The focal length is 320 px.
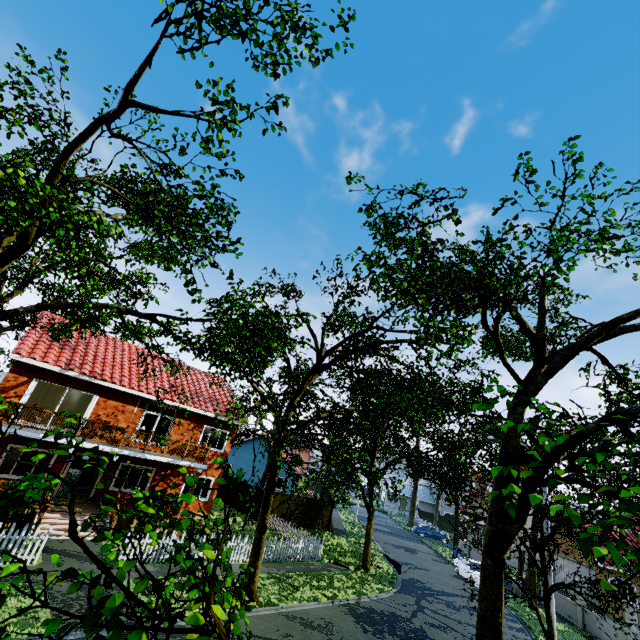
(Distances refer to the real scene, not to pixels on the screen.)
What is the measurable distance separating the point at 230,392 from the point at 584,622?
91.2ft

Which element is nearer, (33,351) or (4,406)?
(4,406)

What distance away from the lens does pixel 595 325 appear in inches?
394

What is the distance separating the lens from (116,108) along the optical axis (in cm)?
754

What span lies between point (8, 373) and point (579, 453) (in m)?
22.4

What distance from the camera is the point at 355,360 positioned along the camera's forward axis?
19234 mm

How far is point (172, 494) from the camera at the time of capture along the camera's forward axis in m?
19.2

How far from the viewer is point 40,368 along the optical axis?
16.2 m

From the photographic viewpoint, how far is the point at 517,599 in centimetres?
2280

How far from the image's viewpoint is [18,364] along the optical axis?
15.7m

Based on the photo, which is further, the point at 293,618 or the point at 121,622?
the point at 293,618

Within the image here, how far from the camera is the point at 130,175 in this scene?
38.2 ft

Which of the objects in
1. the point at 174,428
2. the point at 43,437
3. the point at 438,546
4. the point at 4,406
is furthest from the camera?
the point at 438,546

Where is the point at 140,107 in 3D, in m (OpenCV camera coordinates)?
(-4.06, -4.81, 7.25)

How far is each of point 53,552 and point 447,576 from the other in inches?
1025

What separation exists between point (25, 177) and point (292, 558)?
21.2 meters

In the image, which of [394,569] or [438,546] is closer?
[394,569]

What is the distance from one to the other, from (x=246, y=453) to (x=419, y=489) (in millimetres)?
43851

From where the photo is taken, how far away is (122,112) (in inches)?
298

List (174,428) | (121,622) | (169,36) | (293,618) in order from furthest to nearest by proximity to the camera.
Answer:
1. (174,428)
2. (293,618)
3. (169,36)
4. (121,622)

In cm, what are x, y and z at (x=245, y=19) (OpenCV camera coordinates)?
(-145, -587, 625)

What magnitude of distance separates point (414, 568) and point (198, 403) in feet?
68.2

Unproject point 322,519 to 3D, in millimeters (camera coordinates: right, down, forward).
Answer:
(230, 18333, 29406)
